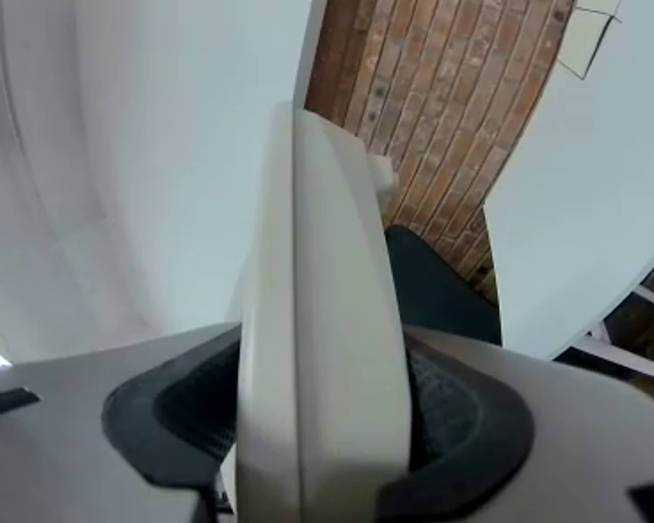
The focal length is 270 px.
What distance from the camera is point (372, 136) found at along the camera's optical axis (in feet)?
2.67

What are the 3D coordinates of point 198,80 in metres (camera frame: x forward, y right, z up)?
(0.767, -0.480, 0.643)

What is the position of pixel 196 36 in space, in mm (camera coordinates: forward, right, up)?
(654, -462, 761)

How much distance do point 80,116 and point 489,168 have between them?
2368mm

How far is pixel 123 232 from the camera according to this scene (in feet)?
6.11

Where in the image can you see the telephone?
(311, 399)

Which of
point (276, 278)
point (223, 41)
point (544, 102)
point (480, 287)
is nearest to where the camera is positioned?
point (276, 278)

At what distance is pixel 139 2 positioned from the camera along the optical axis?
0.62 metres

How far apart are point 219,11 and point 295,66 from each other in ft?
1.15

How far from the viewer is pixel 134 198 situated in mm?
1465

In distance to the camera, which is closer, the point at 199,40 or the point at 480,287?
the point at 199,40

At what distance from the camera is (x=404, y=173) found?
2.797 feet

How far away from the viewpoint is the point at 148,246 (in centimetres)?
175.0

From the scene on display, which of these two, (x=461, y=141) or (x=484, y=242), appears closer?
(x=461, y=141)

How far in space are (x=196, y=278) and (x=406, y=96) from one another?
61.90 inches

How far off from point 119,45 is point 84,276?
2.16 meters

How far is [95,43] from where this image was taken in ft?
2.73

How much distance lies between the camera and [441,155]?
76.4cm
